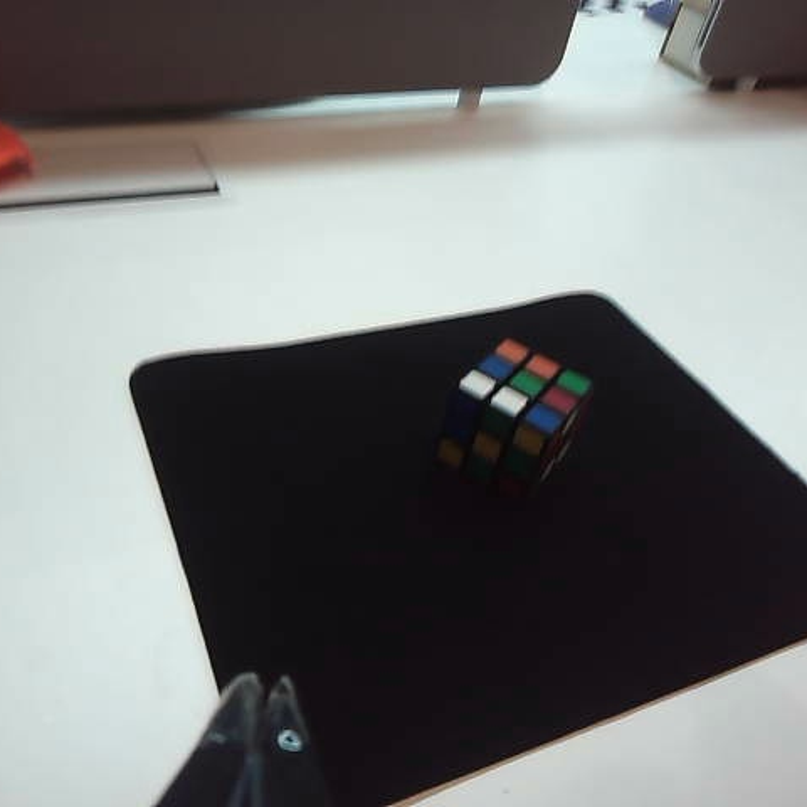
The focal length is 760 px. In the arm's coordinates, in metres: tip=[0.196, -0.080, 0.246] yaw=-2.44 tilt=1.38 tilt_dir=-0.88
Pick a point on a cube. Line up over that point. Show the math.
Cube: pixel (516, 411)
Where the gripper would land: below the image
Gap right in the image ≈ 0.111 m
Gap up in the image ≈ 0.253 m
Image right, in the arm's axes = (cos(yaw), sin(yaw)) = (cos(-2.44), sin(-2.44)) = (-0.764, -0.645)
Image up, in the arm's axes = (-sin(yaw), cos(yaw)) = (0.645, -0.764)
Move = gap right × image right + gap up × image up = 0.111 × (-0.764, -0.645) + 0.253 × (0.645, -0.764) = (0.078, -0.265) m
New position = tip + move = (0.196, -0.080) + (0.078, -0.265) = (0.274, -0.345) m
Length of the move = √(0.078² + (-0.265)²) = 0.276 m
Lined up before moving (within 0.02 m)? 0.276 ≥ 0.02, so no
